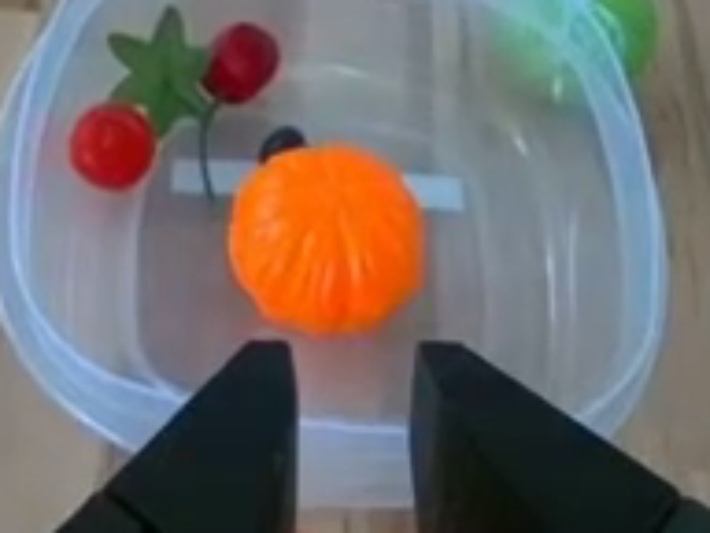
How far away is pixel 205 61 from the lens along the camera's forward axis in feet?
1.19

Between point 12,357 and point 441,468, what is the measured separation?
242 millimetres

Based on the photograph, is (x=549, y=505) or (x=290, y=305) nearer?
(x=549, y=505)

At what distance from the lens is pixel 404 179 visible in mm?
363

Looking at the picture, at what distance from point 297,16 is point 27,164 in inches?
4.16

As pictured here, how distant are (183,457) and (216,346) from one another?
24.6cm

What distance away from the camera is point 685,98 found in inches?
16.00

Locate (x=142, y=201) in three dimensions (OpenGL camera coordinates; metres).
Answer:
(-0.063, 0.019, -0.346)

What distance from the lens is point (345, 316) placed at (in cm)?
31.7

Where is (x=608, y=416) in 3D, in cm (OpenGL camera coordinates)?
(6.7, -3.9, -32.8)

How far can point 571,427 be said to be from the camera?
8.9 cm

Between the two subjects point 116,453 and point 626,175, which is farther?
point 626,175

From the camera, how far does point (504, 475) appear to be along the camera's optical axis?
0.08 meters

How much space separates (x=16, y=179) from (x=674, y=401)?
0.20 meters

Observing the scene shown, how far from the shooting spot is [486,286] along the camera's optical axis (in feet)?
1.15

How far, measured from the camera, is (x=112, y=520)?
0.234ft

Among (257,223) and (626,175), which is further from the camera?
(626,175)
